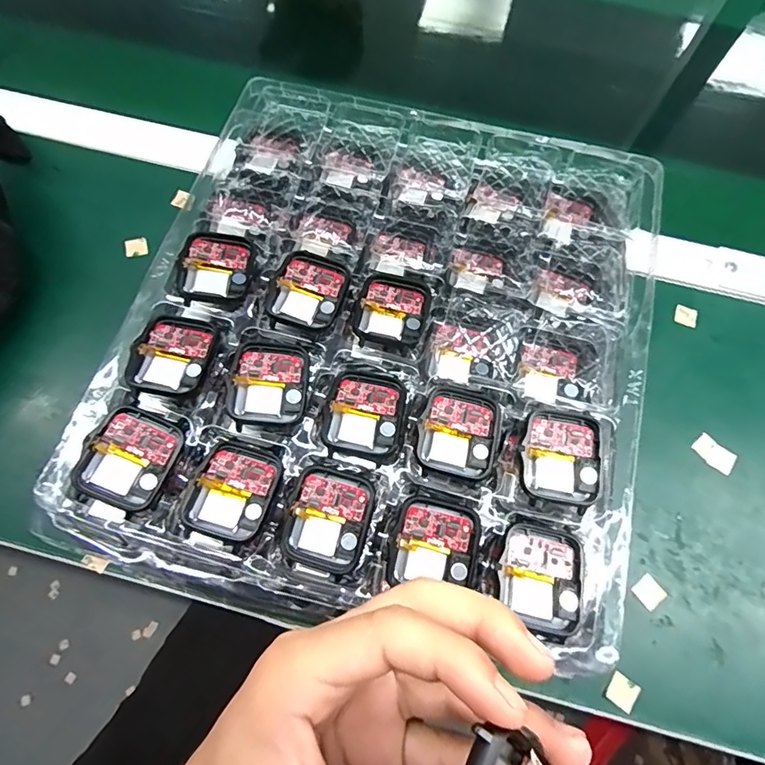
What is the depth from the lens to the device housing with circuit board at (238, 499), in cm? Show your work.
Opposite edges: (249, 449), (214, 536)
Actual size across the view ≈ 4.4 cm
Size in pixels = √((249 - 214)² + (536 - 449)²) = 94 px
Focal length ≈ 460 px
Distance from the camera = focal length × actual size / size in pixels = 460 × 4.4 / 94 = 21.5 cm
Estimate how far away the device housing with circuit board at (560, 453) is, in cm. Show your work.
Opposite edges: (560, 414), (560, 502)
Actual size across the view ≈ 4.2 cm
Size in pixels = 502 - 414 = 88 px
Distance from the camera = focal length × actual size / size in pixels = 460 × 4.2 / 88 = 22.0 cm
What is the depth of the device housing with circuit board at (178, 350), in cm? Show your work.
Opposite edges: (183, 318), (161, 394)
Actual size across the view ≈ 4.0 cm
Size in pixels = √((183 - 161)² + (394 - 318)²) = 79 px
Distance from the camera = focal length × actual size / size in pixels = 460 × 4.0 / 79 = 23.3 cm
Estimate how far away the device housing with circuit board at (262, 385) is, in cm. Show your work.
Opposite edges: (267, 344), (267, 425)
Actual size across the view ≈ 4.1 cm
Size in pixels = 425 - 344 = 81 px
Distance from the camera = focal length × actual size / size in pixels = 460 × 4.1 / 81 = 23.3 cm
